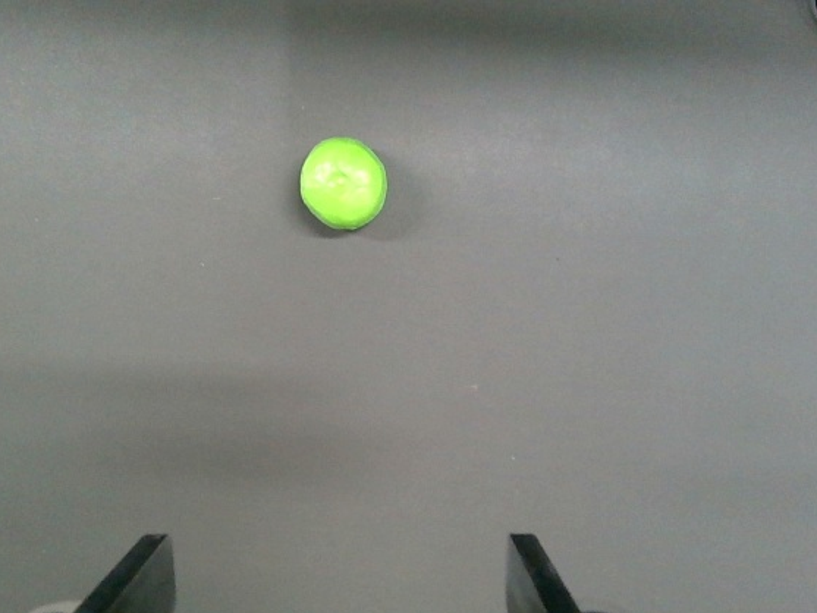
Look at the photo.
will need to grip the apple, how wide is it
(in cm) 7.6 cm.
Depth estimate for the apple, please. (in cm) 46.2 cm.
